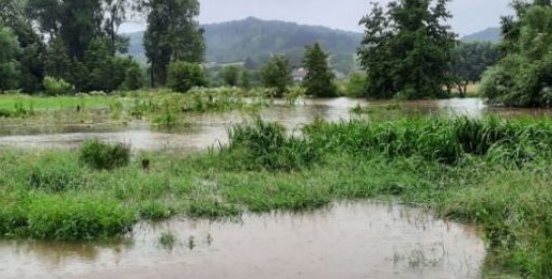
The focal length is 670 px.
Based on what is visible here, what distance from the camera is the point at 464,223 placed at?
741cm

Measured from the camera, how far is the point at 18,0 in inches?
2190

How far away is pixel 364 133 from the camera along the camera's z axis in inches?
451

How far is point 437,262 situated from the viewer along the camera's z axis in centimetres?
604

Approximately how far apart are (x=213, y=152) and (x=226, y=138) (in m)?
4.73

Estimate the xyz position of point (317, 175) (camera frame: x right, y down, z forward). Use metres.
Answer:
(0.59, 0.52, 9.57)

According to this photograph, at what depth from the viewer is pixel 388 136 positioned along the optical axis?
1108cm

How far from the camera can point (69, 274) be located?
5.93 m

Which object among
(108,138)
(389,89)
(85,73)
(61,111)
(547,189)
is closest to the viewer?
(547,189)

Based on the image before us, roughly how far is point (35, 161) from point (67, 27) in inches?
2185

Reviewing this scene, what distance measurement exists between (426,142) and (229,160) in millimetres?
3115

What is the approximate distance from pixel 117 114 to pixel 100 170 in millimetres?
13271

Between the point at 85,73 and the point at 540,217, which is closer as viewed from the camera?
the point at 540,217

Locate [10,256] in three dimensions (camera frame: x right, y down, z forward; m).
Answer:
(-2.55, 1.12, 6.48)

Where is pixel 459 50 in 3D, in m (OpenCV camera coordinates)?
(20.75, -10.03, 75.71)

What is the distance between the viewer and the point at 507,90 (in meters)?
28.5

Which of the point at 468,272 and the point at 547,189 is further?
the point at 547,189

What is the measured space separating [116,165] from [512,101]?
21.6 metres

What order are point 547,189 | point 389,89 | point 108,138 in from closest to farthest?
point 547,189, point 108,138, point 389,89

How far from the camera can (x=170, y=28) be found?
2409 inches

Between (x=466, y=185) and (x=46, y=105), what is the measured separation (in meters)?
22.8

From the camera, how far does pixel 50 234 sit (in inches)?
275

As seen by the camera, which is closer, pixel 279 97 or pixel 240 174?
pixel 240 174
